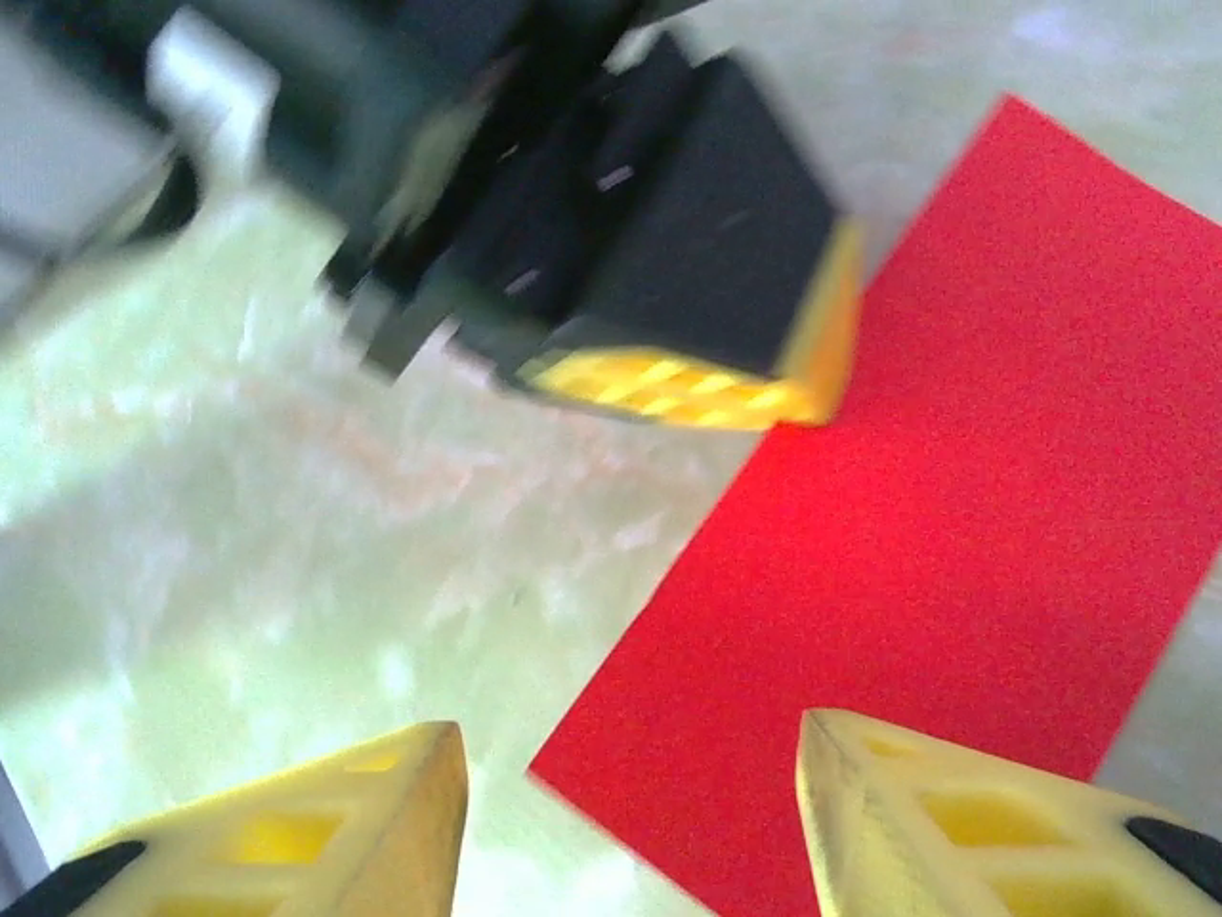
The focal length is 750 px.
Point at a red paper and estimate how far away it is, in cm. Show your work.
Position in the image: (969, 562)
Edges: (776, 434), (1137, 690)
Span in pixels = sqrt((1137 - 776)**2 + (690 - 434)**2) = 443 px
True span ~ 9.0 cm
Depth = focal length * true span / span in pixels = 750 * 9.0 / 443 = 15.2 cm
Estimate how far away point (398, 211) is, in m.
0.102
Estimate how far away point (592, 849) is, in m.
0.176
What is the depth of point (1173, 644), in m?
0.160
